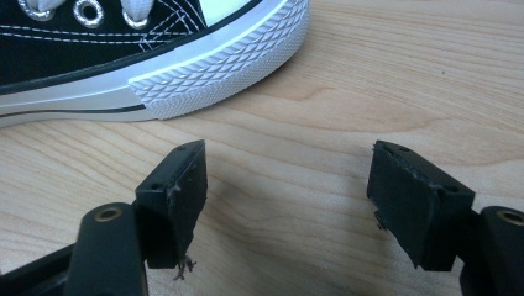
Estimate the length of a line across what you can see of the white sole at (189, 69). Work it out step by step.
True size ≈ 13.2 cm
Edge pixels: (58, 118), (307, 27)
Size in pixels = √((307 − 58)² + (118 − 27)²) = 265 px
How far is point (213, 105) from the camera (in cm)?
13.6
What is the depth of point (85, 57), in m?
0.106
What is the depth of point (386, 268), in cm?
9.3
